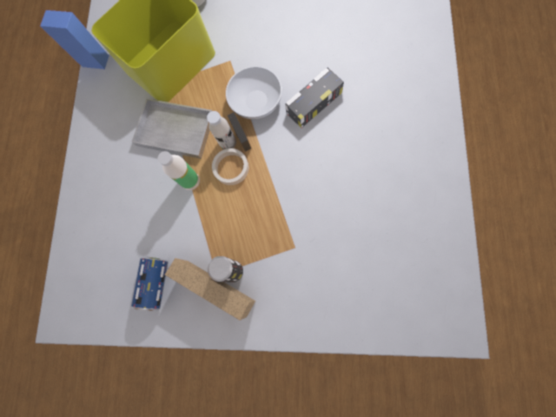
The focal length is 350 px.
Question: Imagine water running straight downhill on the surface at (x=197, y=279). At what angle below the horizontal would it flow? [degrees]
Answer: 1

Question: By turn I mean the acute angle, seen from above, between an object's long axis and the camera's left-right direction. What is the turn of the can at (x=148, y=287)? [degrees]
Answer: 84

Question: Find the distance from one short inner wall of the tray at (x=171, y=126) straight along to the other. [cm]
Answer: 18.5

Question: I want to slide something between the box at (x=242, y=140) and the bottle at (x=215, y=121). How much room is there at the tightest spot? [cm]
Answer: 0.7

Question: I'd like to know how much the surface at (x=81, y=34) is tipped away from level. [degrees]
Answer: 90

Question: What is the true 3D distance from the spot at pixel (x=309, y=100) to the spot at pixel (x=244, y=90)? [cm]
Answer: 19.5

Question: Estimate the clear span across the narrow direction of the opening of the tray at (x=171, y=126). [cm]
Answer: 12.4

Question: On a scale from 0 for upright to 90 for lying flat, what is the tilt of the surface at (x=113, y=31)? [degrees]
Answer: 0

